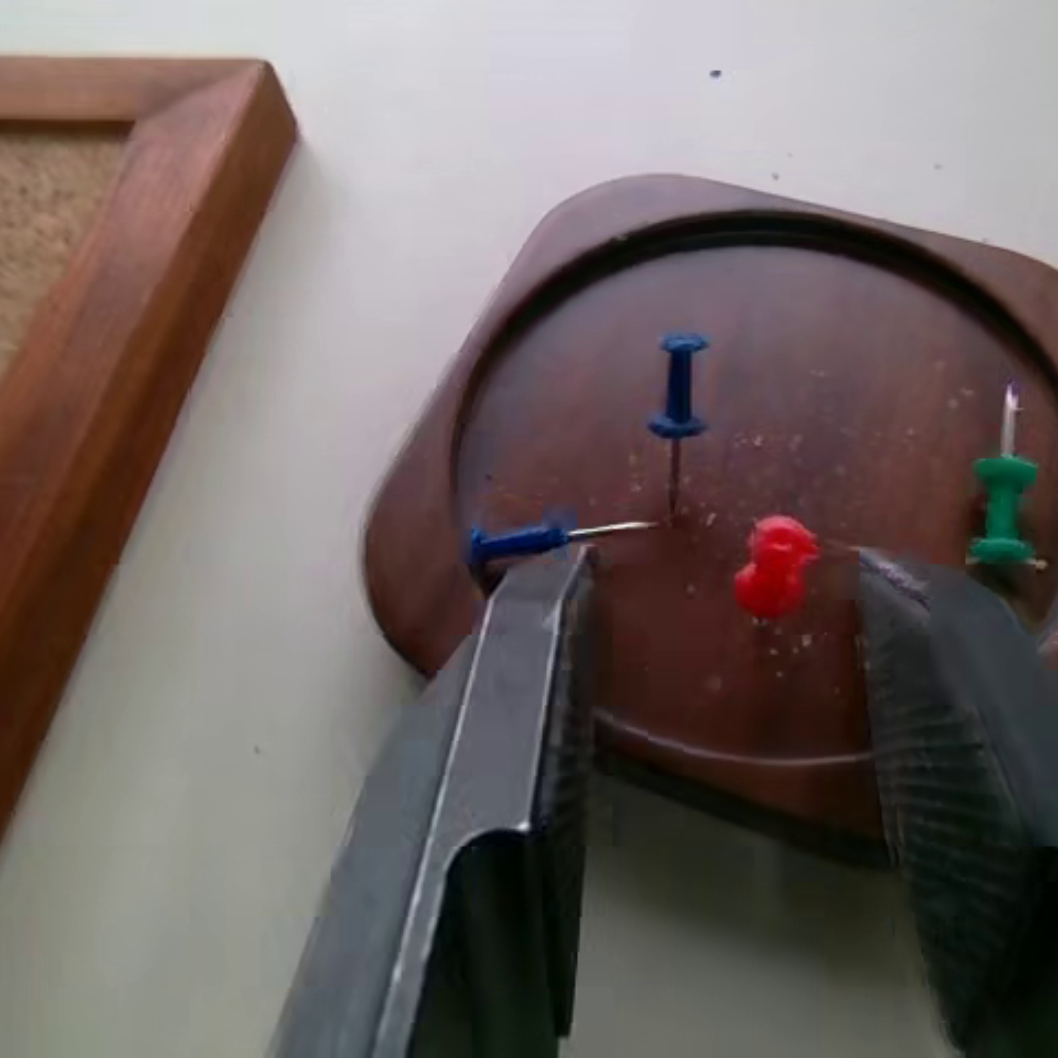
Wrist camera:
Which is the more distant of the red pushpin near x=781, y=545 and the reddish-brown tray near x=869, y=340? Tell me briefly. The reddish-brown tray is the farther one.
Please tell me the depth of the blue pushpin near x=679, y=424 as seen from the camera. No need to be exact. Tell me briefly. About 12 centimeters from the camera.
